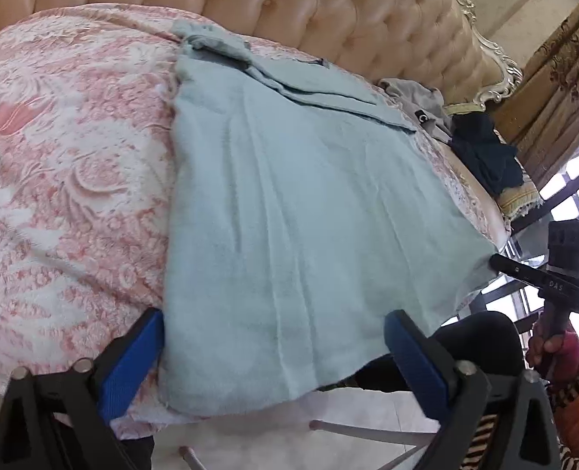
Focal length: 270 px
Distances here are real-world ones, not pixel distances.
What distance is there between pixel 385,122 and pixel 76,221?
About 40.2 cm apart.
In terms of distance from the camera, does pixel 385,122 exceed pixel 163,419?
Yes
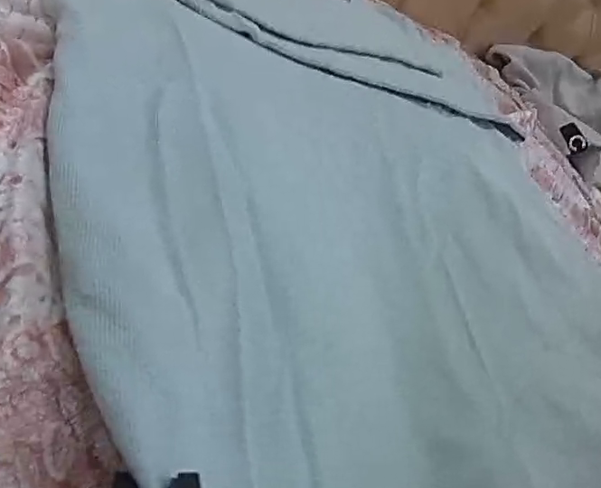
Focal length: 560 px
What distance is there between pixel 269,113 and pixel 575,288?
About 21.9 cm apart.
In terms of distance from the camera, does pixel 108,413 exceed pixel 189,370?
No
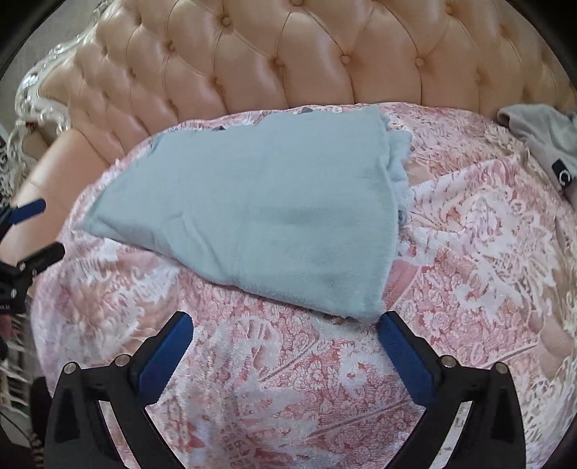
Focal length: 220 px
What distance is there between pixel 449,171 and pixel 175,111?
About 52.8 cm apart.
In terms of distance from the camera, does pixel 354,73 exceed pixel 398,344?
Yes
